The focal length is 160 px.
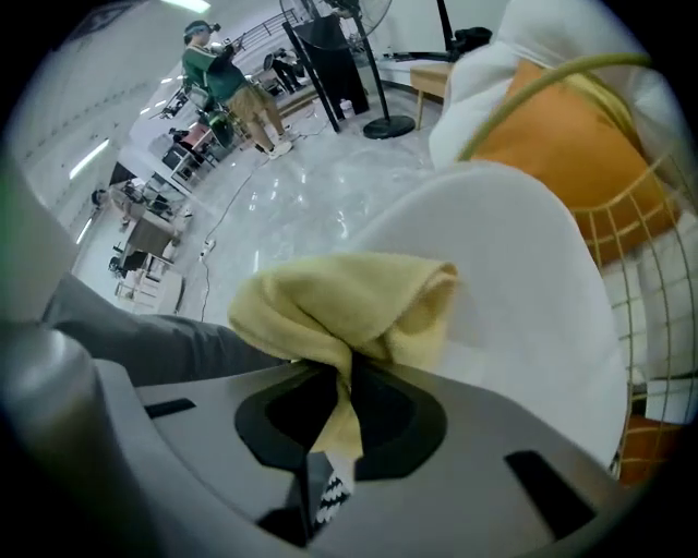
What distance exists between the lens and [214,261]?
3.545 feet

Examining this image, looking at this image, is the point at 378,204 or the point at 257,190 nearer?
the point at 378,204

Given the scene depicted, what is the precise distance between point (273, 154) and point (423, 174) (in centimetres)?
146.7

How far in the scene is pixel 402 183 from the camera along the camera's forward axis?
77.4 centimetres

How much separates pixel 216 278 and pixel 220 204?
100.6 centimetres

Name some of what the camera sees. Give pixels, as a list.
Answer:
- seat (525, 273)
- bunched yellow cloth (338, 310)

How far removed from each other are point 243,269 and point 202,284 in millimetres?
512

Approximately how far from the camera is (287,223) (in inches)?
36.53

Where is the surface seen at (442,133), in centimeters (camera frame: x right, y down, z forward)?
(27.5, -41.0, 35.7)

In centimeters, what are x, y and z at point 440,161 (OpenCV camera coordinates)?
(28.8, -34.9, 42.1)

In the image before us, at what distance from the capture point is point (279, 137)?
54.50 inches

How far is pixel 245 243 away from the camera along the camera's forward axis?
1.002 m

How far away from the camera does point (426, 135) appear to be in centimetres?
86.4

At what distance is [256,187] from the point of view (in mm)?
1252

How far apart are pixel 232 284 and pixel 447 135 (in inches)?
49.21

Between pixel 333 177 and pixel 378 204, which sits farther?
pixel 333 177

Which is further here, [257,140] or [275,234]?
[257,140]

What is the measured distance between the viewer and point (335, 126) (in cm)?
114.3
